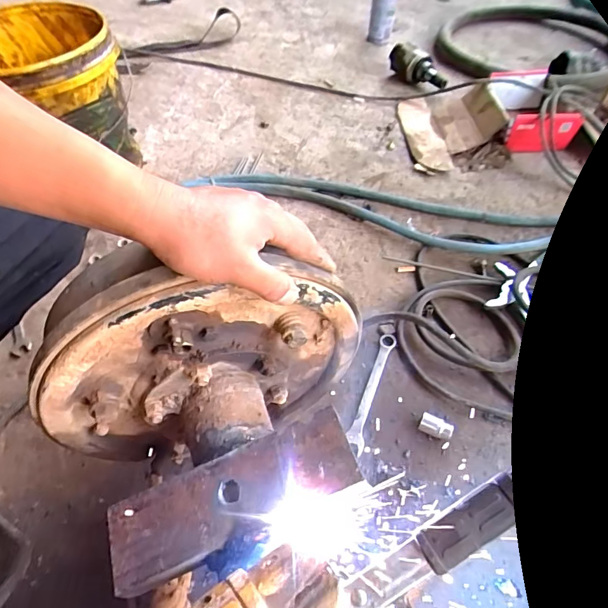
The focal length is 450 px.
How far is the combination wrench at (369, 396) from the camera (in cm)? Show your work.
Opposite edges: (391, 333), (353, 454)
Actual span across the view ≈ 17.3 cm
Apparent span = √((391 - 353)² + (454 - 333)²) = 127 px
Depth = focal length × actual span / apparent span = 450 × 17.3 / 127 = 61.3 cm
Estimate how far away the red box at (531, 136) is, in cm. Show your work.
Opposite edges: (506, 130), (578, 130)
Actual span across the view ≈ 13.8 cm
Apparent span = 578 - 506 = 72 px
Depth = focal length × actual span / apparent span = 450 × 13.8 / 72 = 86.2 cm
